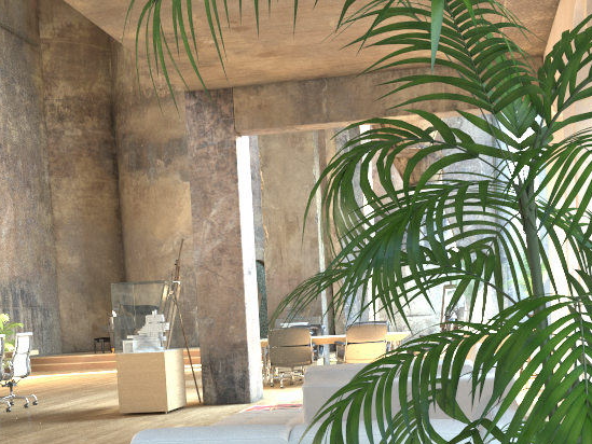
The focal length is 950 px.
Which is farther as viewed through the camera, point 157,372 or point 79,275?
point 79,275

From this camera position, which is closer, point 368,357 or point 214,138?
point 214,138

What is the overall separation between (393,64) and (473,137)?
1646 cm

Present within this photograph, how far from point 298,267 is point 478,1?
56.4 feet

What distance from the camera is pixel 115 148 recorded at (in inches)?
1114

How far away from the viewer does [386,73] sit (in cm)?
1156

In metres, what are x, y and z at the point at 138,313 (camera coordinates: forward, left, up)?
(42.59, 7.09, -4.10)

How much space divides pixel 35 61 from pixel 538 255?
86.8 ft

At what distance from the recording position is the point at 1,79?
24696 millimetres

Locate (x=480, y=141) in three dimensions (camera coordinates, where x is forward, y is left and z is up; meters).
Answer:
(17.69, -3.35, 1.42)

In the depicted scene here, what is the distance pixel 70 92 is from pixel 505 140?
87.7 ft

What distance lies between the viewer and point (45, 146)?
2685cm

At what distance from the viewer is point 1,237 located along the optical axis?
2370 cm

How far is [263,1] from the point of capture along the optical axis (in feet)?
29.0

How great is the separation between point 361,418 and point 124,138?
22.1 m

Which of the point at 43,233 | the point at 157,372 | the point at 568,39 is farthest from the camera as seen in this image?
the point at 43,233

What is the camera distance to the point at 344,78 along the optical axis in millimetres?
11640

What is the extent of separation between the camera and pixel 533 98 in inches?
74.4

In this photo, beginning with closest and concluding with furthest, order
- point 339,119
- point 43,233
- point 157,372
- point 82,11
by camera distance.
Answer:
1. point 82,11
2. point 157,372
3. point 339,119
4. point 43,233

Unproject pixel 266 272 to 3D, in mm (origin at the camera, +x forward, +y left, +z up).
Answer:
(18715, 572, -993)

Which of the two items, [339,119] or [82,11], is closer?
[82,11]

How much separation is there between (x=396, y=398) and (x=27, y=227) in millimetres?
20736

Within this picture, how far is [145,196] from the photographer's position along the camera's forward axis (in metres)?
26.4
